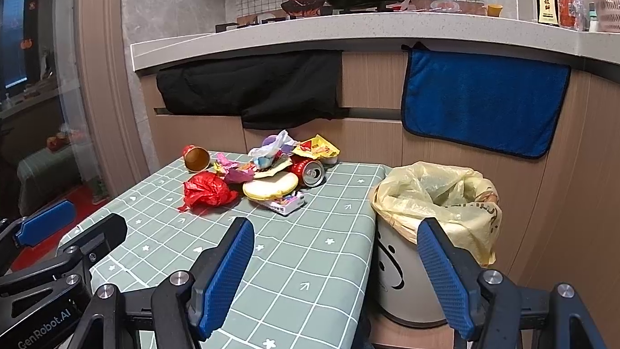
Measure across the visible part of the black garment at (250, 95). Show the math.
Physical size ≈ 19.4 cm
Endpoints: (247, 56), (254, 129)
Size in pixels = √((254 − 247)² + (129 − 56)²) = 73 px
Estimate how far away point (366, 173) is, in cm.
61.2
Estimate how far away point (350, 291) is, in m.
0.317
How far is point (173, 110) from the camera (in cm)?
83.0
